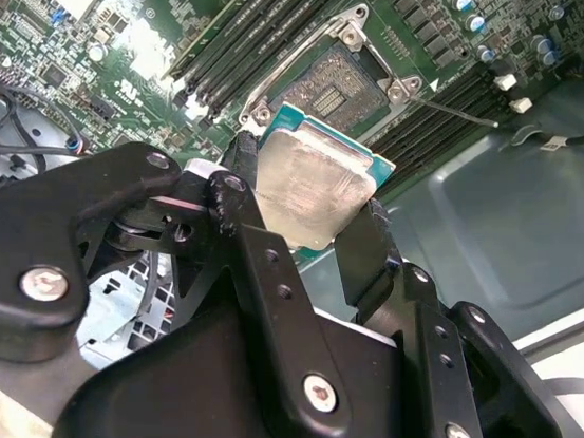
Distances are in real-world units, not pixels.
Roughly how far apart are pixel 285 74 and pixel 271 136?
13.6cm

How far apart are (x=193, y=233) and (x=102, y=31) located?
7.62 inches

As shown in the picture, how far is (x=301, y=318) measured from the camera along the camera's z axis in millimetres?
75

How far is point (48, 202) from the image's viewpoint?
7.3 cm

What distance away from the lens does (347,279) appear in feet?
0.46

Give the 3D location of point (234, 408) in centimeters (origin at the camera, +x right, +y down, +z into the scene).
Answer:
(-0.8, 2.8, 6.1)

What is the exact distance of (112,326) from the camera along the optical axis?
26.8cm

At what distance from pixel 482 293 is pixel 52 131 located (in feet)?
0.96

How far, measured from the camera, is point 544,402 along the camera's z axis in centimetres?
9.1

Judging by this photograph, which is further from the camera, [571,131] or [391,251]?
[571,131]

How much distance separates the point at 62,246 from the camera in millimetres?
67

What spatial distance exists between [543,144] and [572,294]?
0.355 ft

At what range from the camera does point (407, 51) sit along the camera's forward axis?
0.25 metres

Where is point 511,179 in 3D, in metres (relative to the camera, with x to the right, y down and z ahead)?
(0.131, -0.023, 0.253)

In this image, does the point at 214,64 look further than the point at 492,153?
No

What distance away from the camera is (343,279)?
143mm

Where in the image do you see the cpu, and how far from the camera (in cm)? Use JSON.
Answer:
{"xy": [314, 187], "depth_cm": 14.5}

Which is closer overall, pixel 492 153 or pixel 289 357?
pixel 289 357
